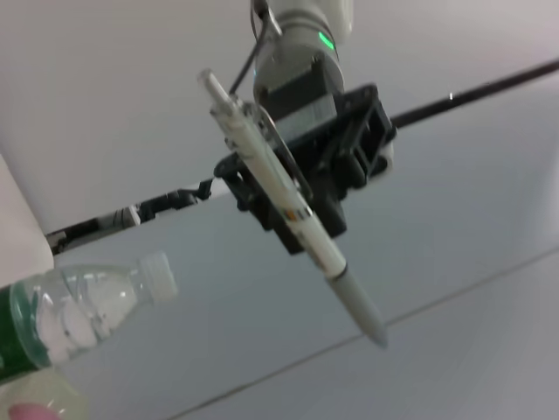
what is distance of the point at (423, 168) to the camera
Options: 86.5 centimeters | 18.1 centimeters | 189.2 centimeters | 39.5 centimeters
Answer: 86.5 centimeters
Give me the direct distance from the point at (39, 73) to the point at (470, 81).
Options: 345.5 centimeters | 160.2 centimeters | 74.2 centimeters
Answer: 74.2 centimeters
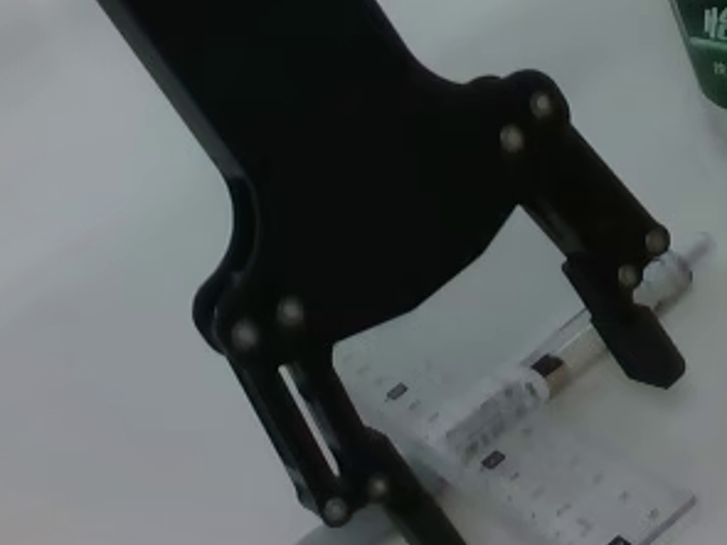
what is distance of the point at (447, 506) to the camera
Options: 37.6 centimeters | 19.0 centimeters
Answer: 37.6 centimeters
Give me the direct distance from the point at (587, 462) to the point at (163, 16).
Options: 7.6 centimeters | 14.6 centimeters | 4.0 centimeters
Answer: 14.6 centimeters
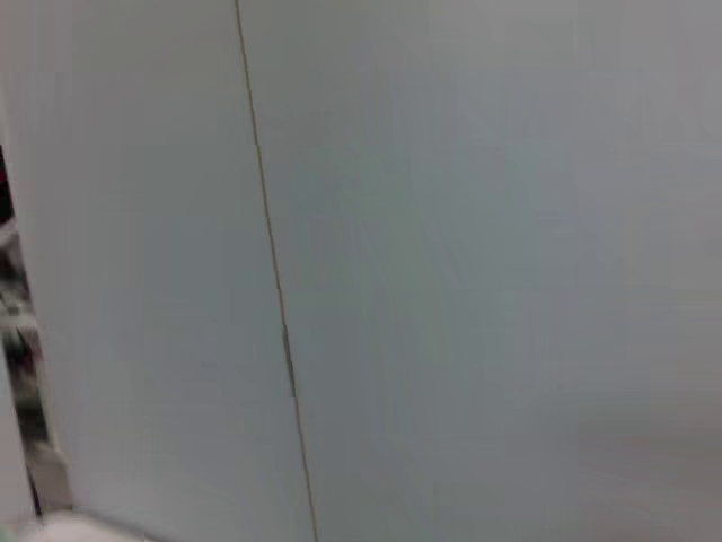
what is distance of the point at (372, 320) to the camera
Options: 44.2 centimeters | 157.2 centimeters | 83.4 centimeters
Answer: 44.2 centimeters
Give me the direct distance from the point at (440, 151) to the point at (120, 455).
Options: 48.6 centimeters | 25.7 centimeters
Answer: 48.6 centimeters
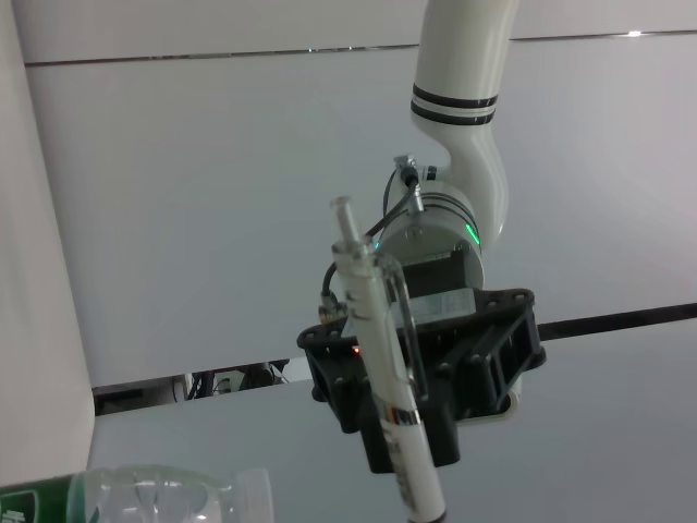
what is distance of the point at (667, 430) to the camera
Options: 37.0 centimeters | 78.3 centimeters
Answer: 78.3 centimeters
Give me the direct distance from the point at (143, 428) to the point at (677, 227).
Options: 43.1 centimeters | 79.6 centimeters
Answer: 79.6 centimeters
